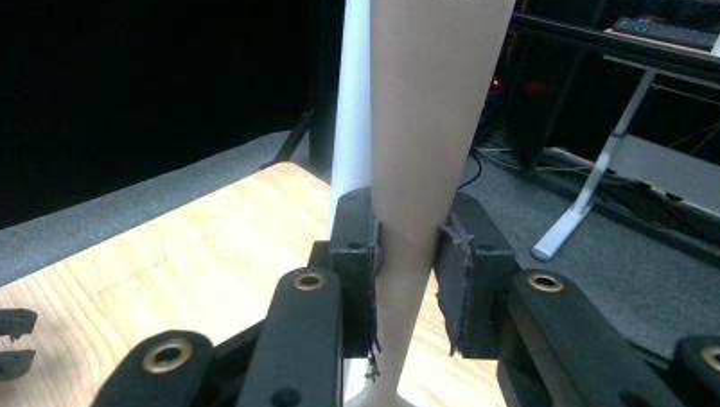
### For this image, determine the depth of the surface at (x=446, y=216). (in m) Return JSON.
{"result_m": 0.087}

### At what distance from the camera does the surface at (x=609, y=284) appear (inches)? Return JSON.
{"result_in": 51.0}

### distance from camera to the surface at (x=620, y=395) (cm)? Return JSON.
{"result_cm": 4.7}

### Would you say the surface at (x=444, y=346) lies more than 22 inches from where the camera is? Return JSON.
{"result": false}

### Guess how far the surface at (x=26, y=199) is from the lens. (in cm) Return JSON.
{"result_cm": 115.9}

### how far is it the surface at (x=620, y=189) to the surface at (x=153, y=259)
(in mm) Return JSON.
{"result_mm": 1923}

